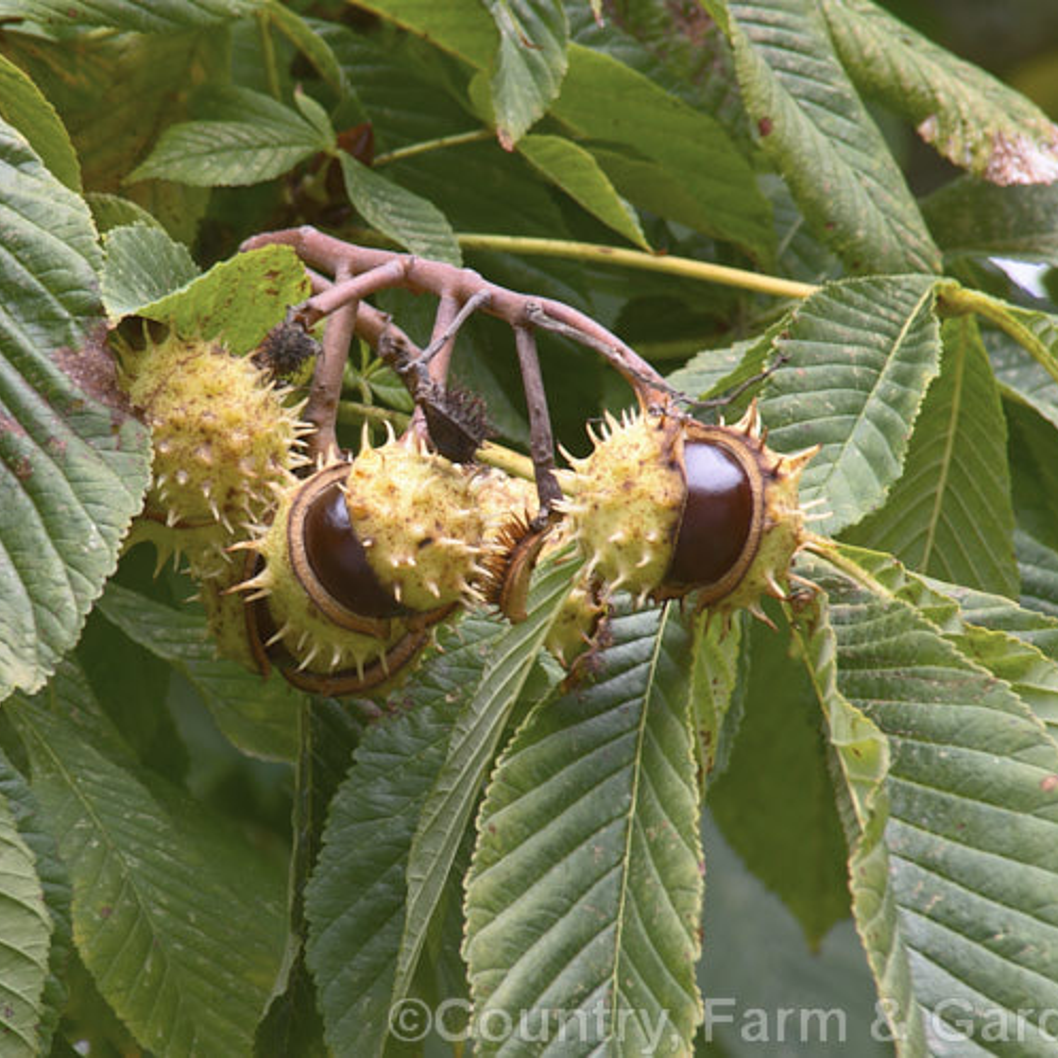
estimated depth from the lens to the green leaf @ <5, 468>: 53.8 cm
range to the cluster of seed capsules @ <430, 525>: 54.7 cm
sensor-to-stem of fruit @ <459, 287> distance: 59.0 cm
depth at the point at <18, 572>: 52.7 cm
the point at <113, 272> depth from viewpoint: 56.2 cm
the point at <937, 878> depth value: 51.9 cm
